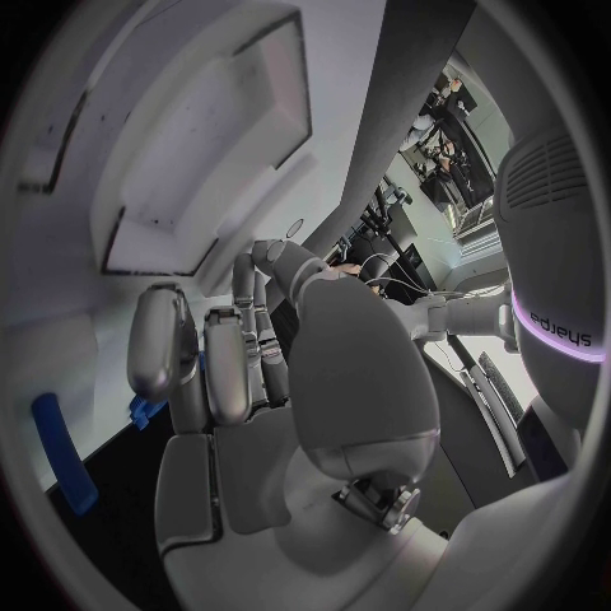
Q1. Pick the nearer of the spot at pixel (x=293, y=199) and the spot at pixel (x=325, y=200).
A1. spot at pixel (x=293, y=199)

Q2. How far is the spot at pixel (x=393, y=213) from me, looking through this camera, in cm? Digits only.
A2. 135.9

Q3. How far away from the viewer does the spot at pixel (x=383, y=209) sit, in cm? Digits only.
A3. 69.3

